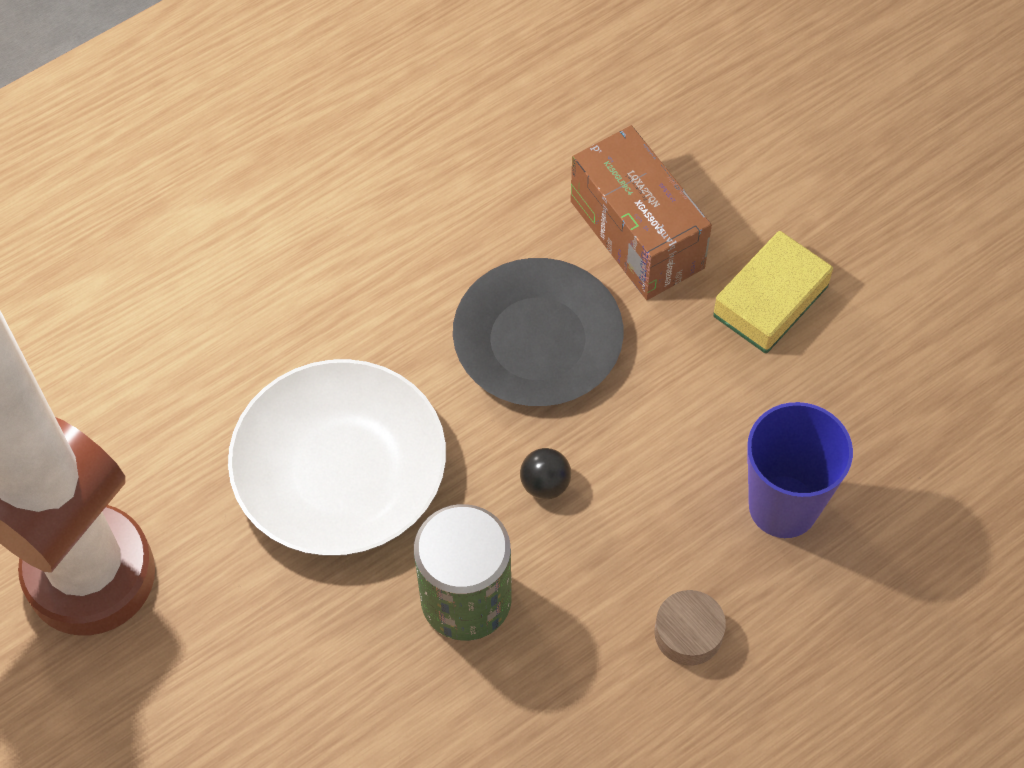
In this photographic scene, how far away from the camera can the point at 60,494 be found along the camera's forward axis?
4.422ft

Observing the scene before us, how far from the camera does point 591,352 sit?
1623 mm

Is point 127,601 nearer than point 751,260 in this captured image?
Yes

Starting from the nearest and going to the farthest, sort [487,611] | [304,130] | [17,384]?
[17,384]
[487,611]
[304,130]

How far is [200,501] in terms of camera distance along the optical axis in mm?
1568

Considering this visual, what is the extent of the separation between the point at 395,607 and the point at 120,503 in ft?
0.82

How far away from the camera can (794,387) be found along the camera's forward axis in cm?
161.5

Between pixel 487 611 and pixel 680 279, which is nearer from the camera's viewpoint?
pixel 487 611

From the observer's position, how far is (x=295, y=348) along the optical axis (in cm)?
163.7

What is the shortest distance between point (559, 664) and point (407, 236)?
42.7 cm

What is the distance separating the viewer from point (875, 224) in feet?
5.55

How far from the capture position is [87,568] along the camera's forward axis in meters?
1.45

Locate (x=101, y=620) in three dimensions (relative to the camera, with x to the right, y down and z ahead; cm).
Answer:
(-32.6, 18.8, 148.9)

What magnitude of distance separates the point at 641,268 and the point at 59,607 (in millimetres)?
565

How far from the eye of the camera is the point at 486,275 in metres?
1.65

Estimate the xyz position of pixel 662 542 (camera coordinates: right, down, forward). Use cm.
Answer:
(12.4, 13.1, 154.8)

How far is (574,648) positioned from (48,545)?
424 millimetres
